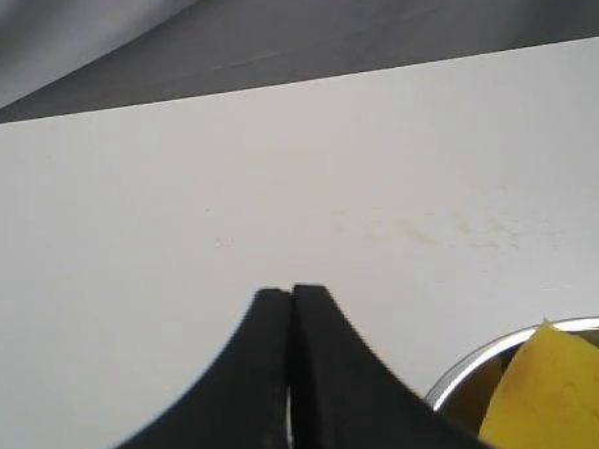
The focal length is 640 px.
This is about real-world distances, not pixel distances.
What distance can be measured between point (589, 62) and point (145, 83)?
2.480ft

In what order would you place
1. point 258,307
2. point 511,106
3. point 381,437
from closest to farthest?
point 381,437, point 258,307, point 511,106

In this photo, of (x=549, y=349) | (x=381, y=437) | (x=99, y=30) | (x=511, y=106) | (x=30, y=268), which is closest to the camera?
(x=381, y=437)

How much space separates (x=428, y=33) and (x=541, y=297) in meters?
0.937

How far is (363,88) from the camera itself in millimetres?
668

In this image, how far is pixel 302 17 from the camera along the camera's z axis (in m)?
1.167

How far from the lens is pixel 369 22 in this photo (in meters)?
1.201

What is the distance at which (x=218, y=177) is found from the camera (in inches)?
21.24

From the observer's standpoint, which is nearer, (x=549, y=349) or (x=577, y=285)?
(x=549, y=349)

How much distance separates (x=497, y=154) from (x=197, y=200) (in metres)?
0.250

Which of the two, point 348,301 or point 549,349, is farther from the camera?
point 348,301

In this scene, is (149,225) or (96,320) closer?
(96,320)

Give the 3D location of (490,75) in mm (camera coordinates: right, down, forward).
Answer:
(198, -155, 671)

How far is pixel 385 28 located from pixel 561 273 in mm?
895

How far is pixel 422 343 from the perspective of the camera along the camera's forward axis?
0.374 meters

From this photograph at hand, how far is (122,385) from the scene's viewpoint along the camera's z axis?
0.366m

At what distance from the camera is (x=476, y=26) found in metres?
1.243

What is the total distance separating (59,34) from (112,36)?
3.30 inches

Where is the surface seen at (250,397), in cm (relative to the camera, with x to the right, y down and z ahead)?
(-0.6, 2.1, 7.9)

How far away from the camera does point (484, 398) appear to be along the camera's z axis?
30.8 centimetres

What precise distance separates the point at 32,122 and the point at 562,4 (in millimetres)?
1034

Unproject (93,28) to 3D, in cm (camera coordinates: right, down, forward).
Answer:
(-34.4, -32.9, 106.4)

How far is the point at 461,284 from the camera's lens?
41.2 cm
